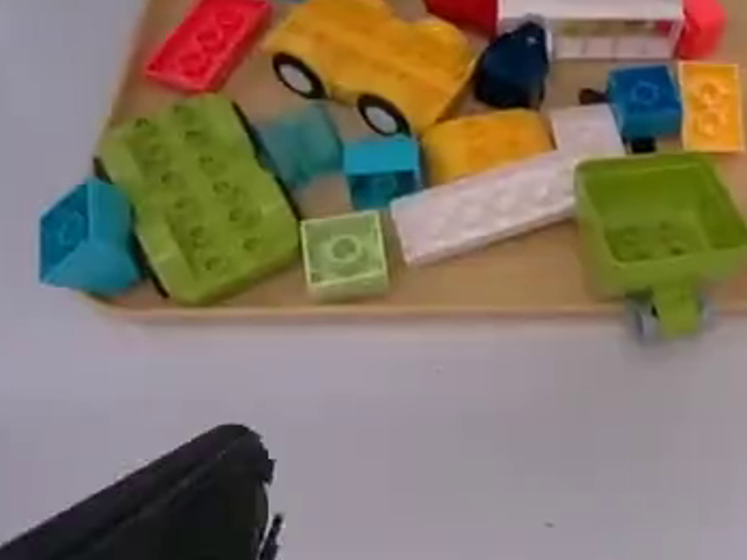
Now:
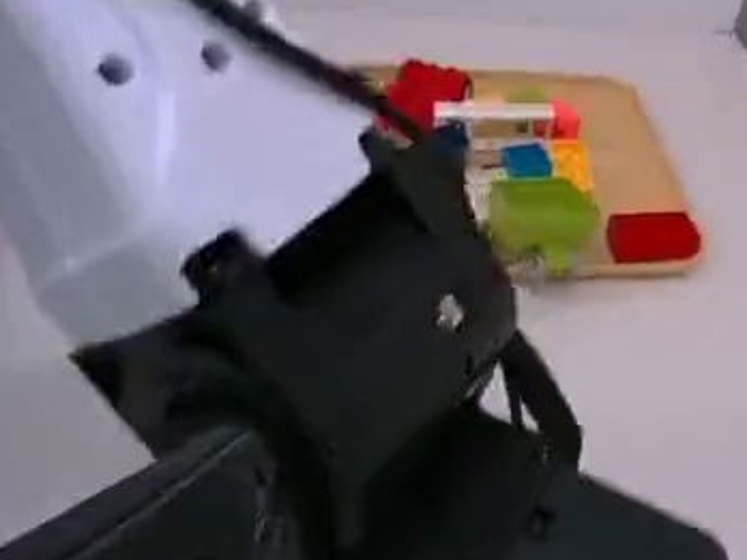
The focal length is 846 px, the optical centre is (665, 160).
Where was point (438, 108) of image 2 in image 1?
[508, 3]
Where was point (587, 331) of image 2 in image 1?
[711, 419]
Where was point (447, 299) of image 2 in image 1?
moved
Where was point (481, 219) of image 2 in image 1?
[563, 214]
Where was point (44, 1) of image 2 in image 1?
out of view
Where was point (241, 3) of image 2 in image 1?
moved
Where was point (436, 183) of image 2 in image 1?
moved
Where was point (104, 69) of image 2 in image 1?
out of view
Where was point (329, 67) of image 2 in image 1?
moved
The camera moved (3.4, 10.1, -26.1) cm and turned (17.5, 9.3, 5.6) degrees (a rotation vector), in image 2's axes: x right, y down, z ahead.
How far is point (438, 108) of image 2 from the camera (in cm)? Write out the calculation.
Match in image 1: (508, 3)
Lens distortion: small
Corrected for the turn = (508, 3) rotated by (-17.5, -9.3, -5.6) degrees = (359, 286)
Shift in y = 286 - 108 = 178 px
Pixels from centre = 286 - 160 = 126 px
Depth = (focal length * move down - pixels from centre * move ahead) / shift = (846 * 10.1 - 126 * (-26.1)) / 178 = (8544.6 - (-3288.6)) / 178 = 11833.2 / 178 = 66.5 cm
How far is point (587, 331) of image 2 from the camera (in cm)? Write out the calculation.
Match in image 1: (711, 419)
Lens distortion: small
Corrected for the turn = (711, 419) rotated by (-17.5, -9.3, -5.6) degrees = (612, 743)
Shift in y = 743 - 331 = 412 px
Pixels from centre = 743 - 160 = 583 px
Depth = (focal length * move down - pixels from centre * move ahead) / shift = (846 * 10.1 - 583 * (-26.1)) / 412 = (8544.6 - (-15216.3)) / 412 = 23760.9 / 412 = 57.7 cm
